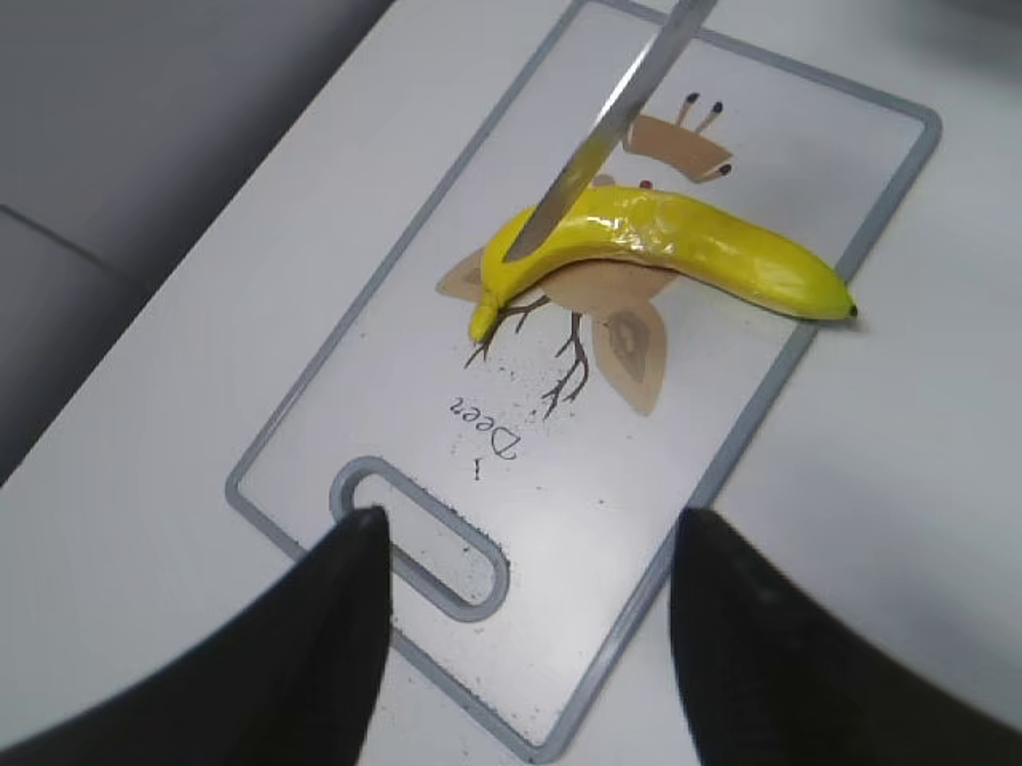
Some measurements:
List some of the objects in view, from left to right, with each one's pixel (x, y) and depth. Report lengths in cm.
- white cutting board: [578, 501]; 38.0 cm
- yellow banana: [685, 235]; 37.2 cm

